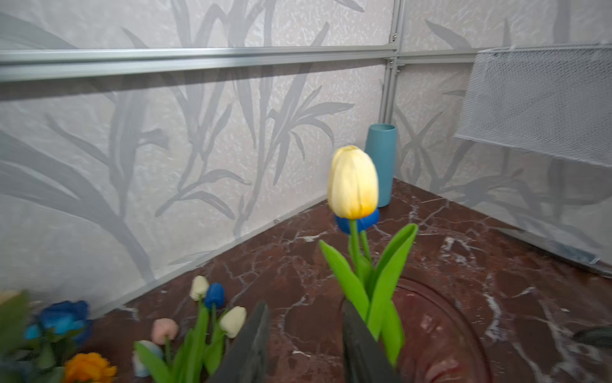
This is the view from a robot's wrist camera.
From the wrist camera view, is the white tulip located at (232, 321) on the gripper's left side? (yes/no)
Yes.
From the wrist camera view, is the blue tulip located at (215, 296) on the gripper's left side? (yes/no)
Yes.
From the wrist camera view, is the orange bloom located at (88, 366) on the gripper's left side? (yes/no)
Yes.
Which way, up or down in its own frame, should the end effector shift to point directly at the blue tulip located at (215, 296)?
Down.
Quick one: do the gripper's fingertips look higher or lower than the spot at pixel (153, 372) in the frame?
Higher.
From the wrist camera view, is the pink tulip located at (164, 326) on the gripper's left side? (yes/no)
Yes.
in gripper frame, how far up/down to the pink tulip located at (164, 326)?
255 mm down.
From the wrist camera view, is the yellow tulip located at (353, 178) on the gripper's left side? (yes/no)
No.
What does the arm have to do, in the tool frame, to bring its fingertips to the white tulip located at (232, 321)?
116 mm to the left; 250 mm down; 166 mm forward.
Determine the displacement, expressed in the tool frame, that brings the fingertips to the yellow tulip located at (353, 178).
31 mm to the right; 35 mm up; 57 mm forward.
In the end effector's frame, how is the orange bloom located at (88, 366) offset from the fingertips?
298 mm to the left; 247 mm down; 105 mm forward.
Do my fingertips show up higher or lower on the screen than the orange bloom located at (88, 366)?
Higher.
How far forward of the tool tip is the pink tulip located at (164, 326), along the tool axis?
162 mm.
